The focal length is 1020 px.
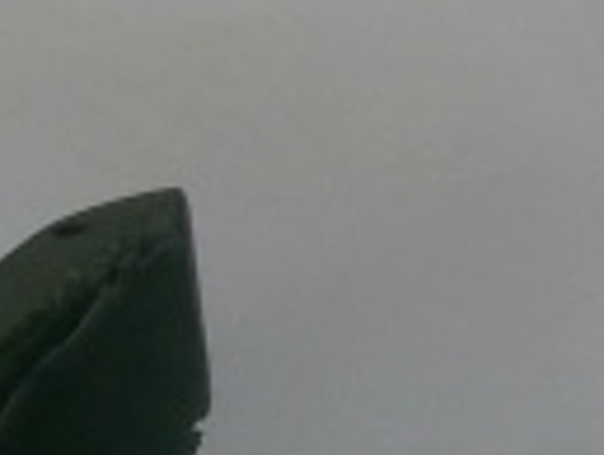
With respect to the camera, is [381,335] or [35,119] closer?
[381,335]

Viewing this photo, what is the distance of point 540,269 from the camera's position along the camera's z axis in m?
0.181

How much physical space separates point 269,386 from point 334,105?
0.069 meters

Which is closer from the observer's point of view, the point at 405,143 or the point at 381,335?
the point at 381,335

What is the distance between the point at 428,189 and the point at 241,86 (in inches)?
2.01

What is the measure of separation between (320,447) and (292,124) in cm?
7.6

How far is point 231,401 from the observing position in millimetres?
174

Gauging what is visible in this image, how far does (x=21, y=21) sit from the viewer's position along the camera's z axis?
0.252 meters

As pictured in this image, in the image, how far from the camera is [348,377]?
17.3 centimetres

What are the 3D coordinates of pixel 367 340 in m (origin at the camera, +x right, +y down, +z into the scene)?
(0.012, 0.019, 0.178)

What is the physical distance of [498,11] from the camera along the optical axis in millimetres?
232

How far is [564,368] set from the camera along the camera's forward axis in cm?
16.7

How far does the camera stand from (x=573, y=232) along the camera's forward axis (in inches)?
7.32

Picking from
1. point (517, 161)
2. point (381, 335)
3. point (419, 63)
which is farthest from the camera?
point (419, 63)

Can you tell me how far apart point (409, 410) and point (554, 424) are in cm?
2.4

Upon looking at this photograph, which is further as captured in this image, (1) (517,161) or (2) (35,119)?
(2) (35,119)

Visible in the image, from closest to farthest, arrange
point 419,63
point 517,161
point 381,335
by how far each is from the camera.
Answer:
1. point 381,335
2. point 517,161
3. point 419,63

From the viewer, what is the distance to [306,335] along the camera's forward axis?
18.0 cm

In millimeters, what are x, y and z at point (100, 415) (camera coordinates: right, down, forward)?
(-14, 14, 81)

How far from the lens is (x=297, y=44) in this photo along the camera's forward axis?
23.3cm

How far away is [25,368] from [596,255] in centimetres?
12.9

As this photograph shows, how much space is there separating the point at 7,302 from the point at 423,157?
13.4 cm

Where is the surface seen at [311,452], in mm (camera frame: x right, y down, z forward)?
(2, 35, 165)
